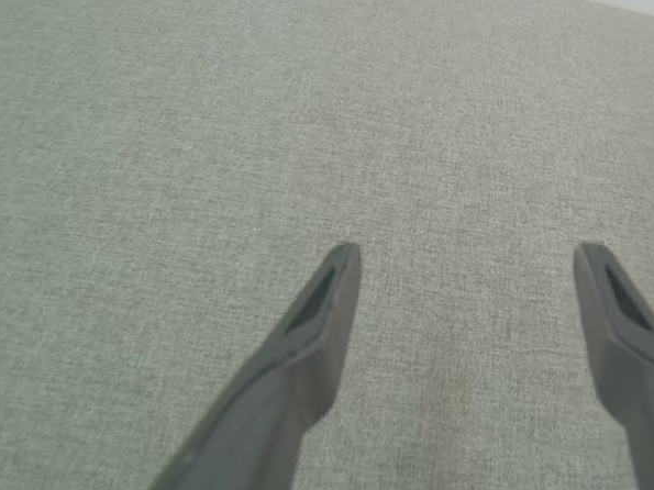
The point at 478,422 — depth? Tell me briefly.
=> Somewhere near 16.7 cm.
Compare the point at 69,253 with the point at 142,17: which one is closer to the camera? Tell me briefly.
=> The point at 69,253 is nearer.
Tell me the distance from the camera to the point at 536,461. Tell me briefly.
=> 16.0 cm.
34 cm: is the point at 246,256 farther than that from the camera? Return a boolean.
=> False
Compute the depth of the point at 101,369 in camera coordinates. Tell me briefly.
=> Estimated at 18.4 cm.
